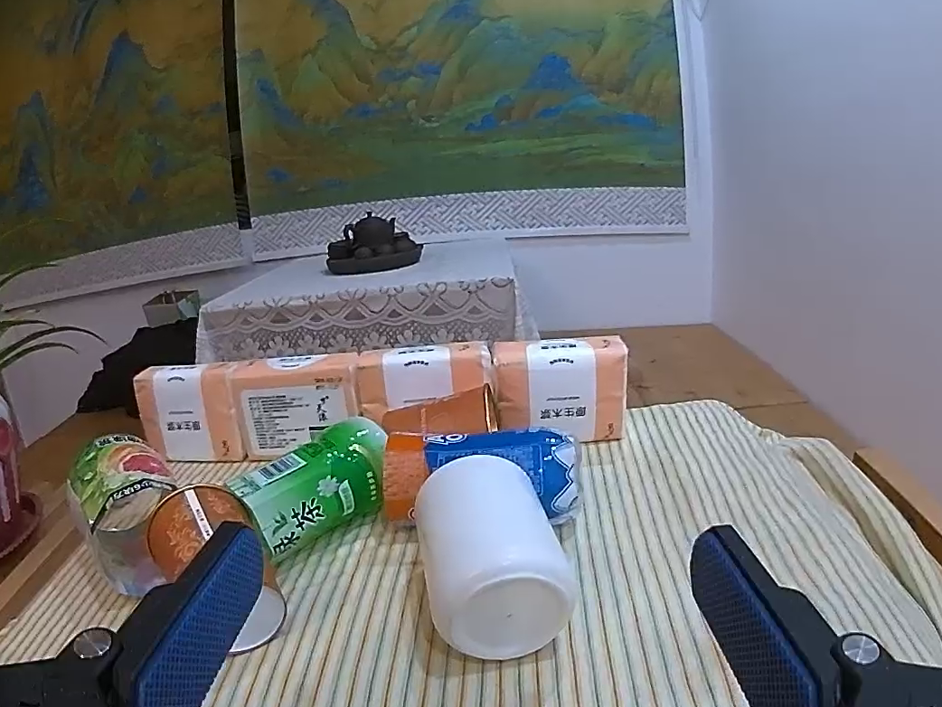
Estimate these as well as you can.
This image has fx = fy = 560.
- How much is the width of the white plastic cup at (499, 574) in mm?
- roughly 67 millimeters
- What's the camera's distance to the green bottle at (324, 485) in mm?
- It's about 350 millimeters away.
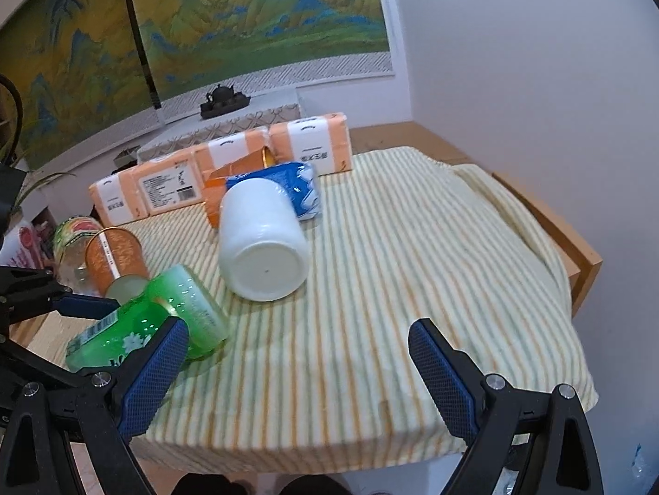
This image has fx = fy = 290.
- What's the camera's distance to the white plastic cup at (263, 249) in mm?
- It's about 200 millimeters away.
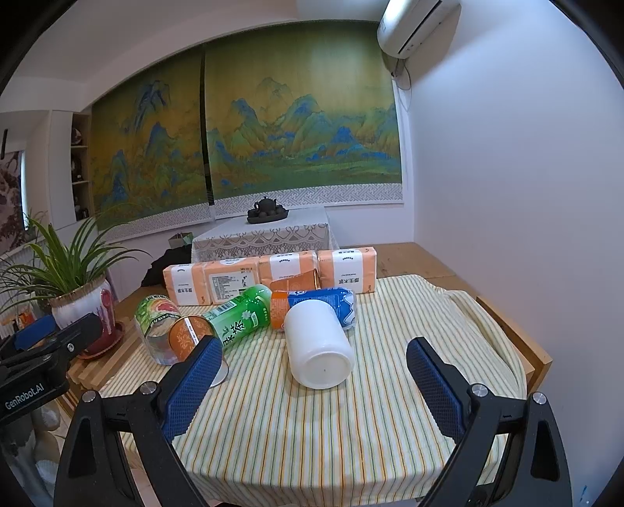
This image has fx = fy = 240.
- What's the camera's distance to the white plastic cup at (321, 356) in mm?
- It's about 233 millimeters away.
